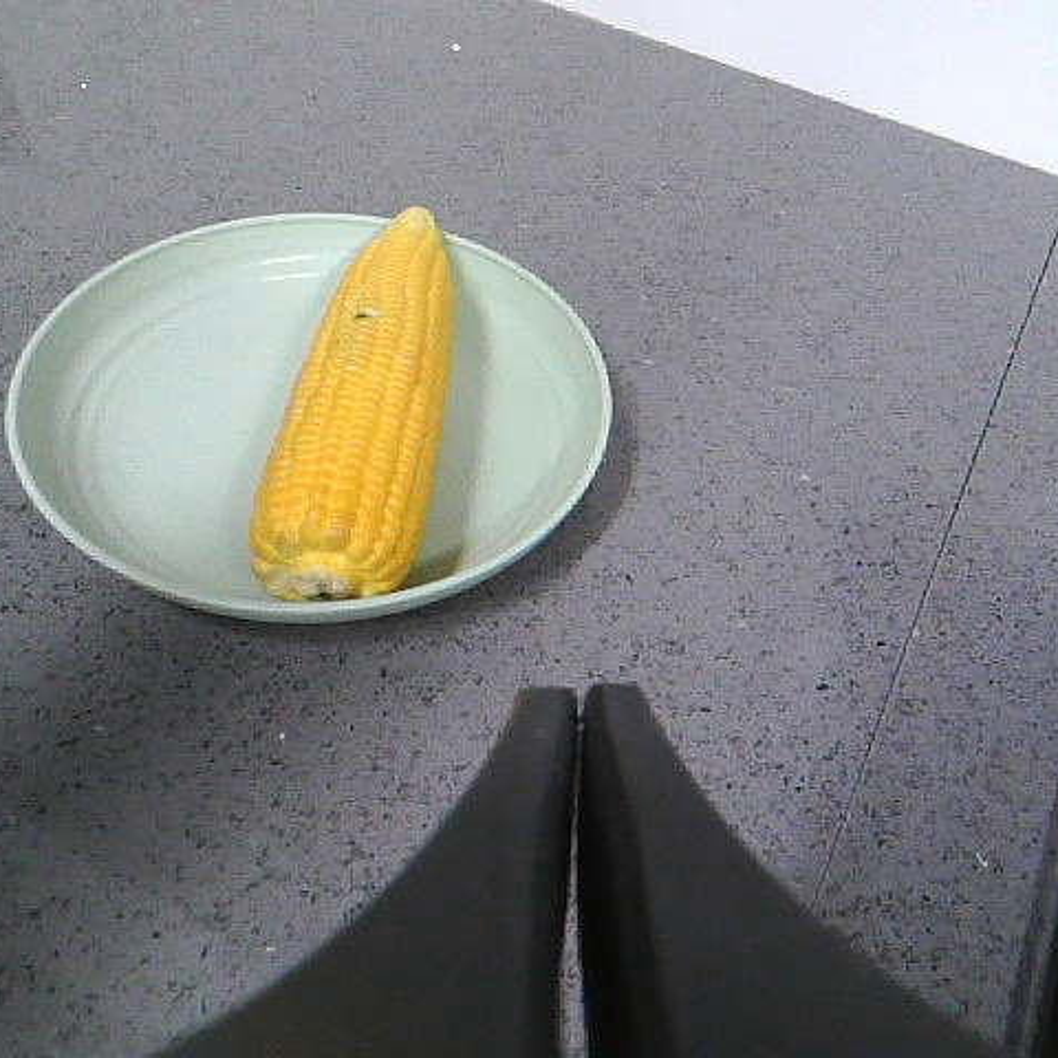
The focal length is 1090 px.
Input: Using the camera axes x right, y down, z forward, what are the x, y, z coordinates of the yellow corn cob in centimeters?
Output: (-6.8, -0.2, 31.1)
